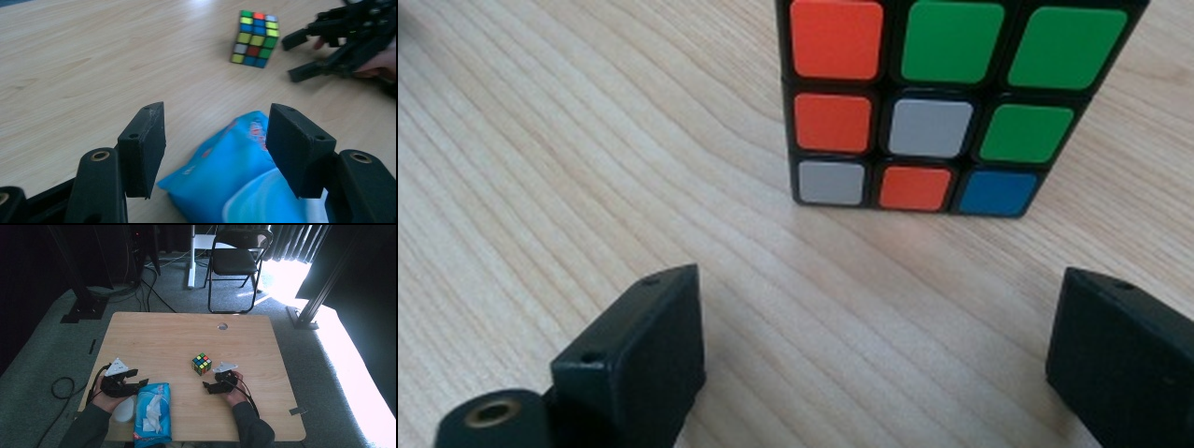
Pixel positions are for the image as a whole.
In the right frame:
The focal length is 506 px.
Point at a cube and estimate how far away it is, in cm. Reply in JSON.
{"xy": [950, 106], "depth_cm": 9.2}
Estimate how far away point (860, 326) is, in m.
0.108
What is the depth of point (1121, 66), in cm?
14.7
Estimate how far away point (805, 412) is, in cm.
10.0
